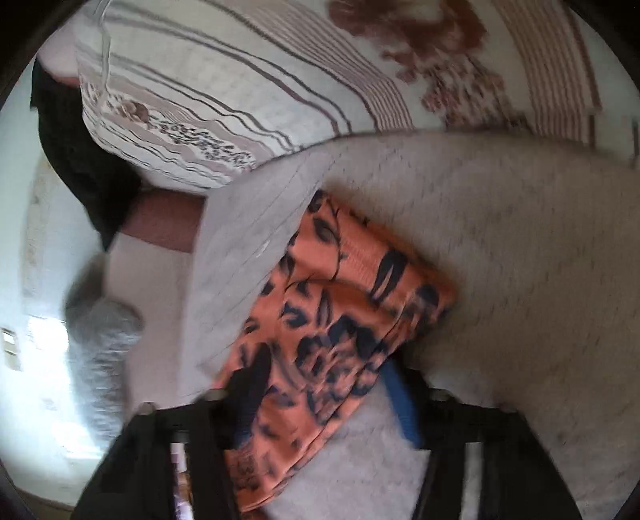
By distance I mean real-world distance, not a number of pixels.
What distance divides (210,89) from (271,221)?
124mm

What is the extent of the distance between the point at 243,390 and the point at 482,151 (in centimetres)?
14.6

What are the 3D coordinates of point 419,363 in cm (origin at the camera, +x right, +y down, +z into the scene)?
(4.2, 3.7, 10.0)

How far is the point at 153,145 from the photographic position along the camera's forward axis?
215 mm

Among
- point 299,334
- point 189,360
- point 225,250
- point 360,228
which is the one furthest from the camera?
point 189,360

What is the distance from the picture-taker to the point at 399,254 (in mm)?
100

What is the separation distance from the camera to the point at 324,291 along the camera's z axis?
123 mm

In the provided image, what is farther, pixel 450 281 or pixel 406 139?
pixel 406 139

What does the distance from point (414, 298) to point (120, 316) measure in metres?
0.566

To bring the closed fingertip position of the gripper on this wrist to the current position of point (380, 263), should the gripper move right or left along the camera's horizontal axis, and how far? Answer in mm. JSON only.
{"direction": "right", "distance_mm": 23}

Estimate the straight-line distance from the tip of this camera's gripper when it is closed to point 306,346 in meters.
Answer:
0.012

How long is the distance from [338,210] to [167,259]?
1.520ft

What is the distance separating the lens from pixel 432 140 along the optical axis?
0.355ft

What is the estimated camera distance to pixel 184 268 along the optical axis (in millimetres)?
465

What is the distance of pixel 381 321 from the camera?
3.88 inches

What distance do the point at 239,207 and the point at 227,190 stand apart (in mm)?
80

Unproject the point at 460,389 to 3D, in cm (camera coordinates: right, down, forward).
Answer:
(5.6, 4.5, 8.3)

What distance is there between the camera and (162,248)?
433mm

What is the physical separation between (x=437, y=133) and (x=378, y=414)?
0.492ft

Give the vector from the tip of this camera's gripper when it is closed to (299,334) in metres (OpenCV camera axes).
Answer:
(-0.016, -0.005, 0.008)

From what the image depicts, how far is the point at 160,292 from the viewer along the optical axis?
0.445 metres

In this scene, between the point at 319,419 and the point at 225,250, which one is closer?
the point at 319,419

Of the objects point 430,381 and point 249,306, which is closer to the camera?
point 430,381

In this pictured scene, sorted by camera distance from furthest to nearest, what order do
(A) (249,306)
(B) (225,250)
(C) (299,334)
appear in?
(B) (225,250) → (A) (249,306) → (C) (299,334)

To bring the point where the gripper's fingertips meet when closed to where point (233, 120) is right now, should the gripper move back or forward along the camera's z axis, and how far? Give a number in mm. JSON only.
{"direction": "forward", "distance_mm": 33}

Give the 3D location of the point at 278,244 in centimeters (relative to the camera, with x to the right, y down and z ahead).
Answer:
(-3.7, -2.7, 18.9)

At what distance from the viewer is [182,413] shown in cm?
6.4
